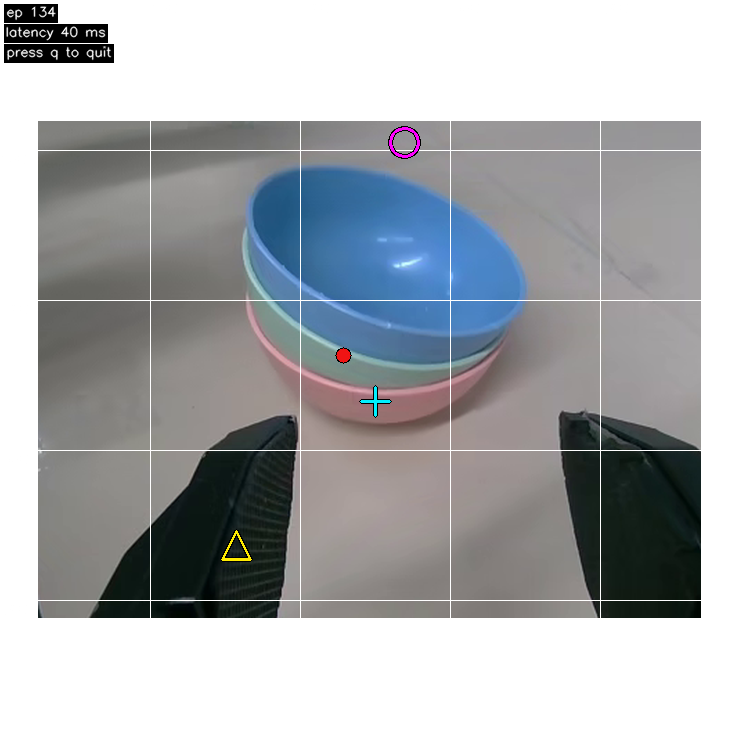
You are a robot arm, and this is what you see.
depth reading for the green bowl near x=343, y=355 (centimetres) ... 24
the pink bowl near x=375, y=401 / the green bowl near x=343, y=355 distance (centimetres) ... 3
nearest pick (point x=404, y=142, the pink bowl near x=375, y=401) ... pink bowl near x=375, y=401
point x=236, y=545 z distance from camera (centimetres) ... 7
